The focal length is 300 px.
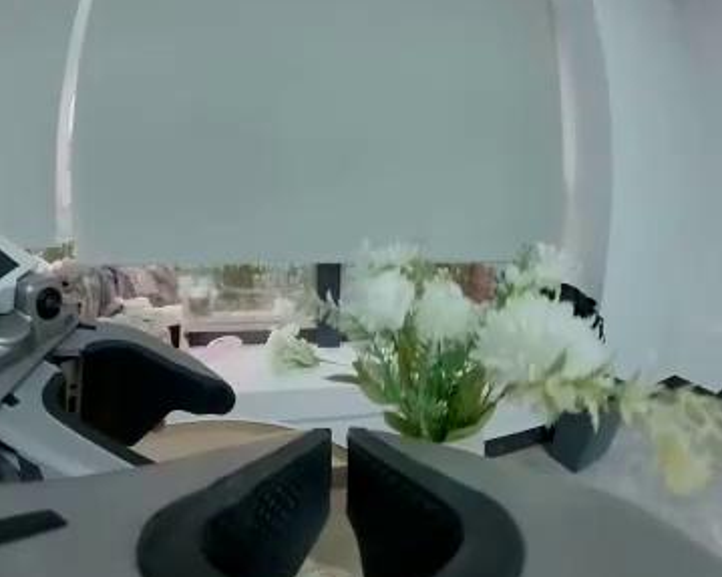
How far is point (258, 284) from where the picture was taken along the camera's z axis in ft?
3.898

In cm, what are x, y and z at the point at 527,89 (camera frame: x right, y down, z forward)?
(64.5, -74.3, 95.3)

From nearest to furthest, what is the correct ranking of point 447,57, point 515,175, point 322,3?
point 322,3 → point 447,57 → point 515,175

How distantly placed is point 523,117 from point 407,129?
0.485m

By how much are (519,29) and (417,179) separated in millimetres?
800

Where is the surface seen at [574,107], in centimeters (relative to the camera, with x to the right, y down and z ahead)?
(84.4, -69.1, 95.2)

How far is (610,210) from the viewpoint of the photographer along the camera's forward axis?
887mm

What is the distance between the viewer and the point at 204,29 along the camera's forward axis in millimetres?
676

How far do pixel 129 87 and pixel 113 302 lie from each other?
2.161 feet

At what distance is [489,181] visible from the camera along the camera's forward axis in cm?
99.2

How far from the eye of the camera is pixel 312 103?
2.657ft

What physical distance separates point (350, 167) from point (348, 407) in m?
0.689

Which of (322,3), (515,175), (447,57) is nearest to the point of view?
(322,3)

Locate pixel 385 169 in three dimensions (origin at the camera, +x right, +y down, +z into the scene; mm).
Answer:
(78, -368, 904)

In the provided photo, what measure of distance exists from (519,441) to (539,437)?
107 millimetres

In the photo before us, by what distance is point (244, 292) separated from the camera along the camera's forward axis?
1.182m

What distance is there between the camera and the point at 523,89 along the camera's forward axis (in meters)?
0.950

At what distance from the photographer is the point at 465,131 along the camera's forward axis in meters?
0.935

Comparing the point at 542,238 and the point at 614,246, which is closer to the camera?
the point at 614,246

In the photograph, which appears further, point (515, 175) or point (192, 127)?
point (515, 175)

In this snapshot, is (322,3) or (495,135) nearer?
(322,3)

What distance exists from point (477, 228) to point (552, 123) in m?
0.553

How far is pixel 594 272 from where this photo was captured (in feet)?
3.177
